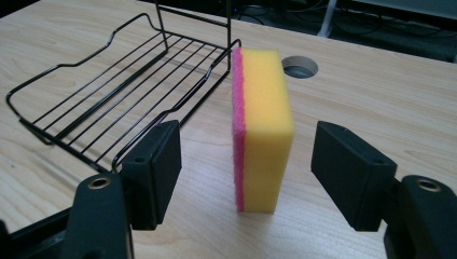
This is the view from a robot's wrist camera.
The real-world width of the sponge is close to 29 mm.
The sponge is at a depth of 113 mm.
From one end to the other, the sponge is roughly 122 mm.
